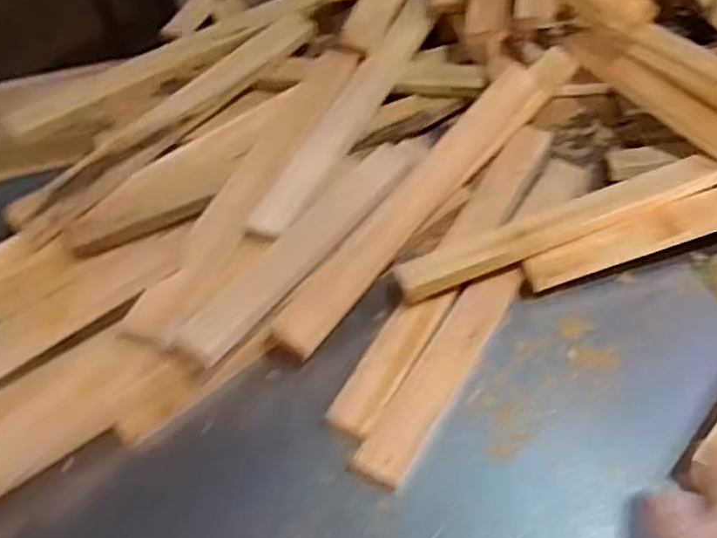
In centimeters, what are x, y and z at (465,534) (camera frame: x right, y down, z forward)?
(9.9, 23.9, 61.1)

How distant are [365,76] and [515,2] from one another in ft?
0.821

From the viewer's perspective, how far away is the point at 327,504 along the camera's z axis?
0.645 metres

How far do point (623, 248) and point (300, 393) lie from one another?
0.402 meters

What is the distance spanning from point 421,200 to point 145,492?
0.431 m

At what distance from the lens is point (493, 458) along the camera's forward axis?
2.147ft

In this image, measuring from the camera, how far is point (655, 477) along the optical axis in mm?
630

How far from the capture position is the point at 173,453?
0.698 meters

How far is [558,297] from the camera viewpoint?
2.510 ft

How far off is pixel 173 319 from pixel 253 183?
0.199m

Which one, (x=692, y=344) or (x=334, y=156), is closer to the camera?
(x=692, y=344)

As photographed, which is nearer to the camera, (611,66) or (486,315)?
(486,315)

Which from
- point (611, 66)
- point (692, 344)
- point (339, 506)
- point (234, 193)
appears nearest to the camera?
point (339, 506)

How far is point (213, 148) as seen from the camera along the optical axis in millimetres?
927

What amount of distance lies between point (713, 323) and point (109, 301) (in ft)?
2.158

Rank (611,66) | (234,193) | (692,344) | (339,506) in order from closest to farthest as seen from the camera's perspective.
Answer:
1. (339,506)
2. (692,344)
3. (234,193)
4. (611,66)

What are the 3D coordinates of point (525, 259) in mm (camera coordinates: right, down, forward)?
(195, -11, 770)

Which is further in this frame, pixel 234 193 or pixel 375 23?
pixel 375 23

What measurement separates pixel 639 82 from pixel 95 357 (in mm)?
767

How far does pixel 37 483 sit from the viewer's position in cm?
69.2

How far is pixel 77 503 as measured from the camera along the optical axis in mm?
679

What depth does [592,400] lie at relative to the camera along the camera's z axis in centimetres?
68.9

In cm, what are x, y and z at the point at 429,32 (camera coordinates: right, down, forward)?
(11.2, -36.1, 103.1)
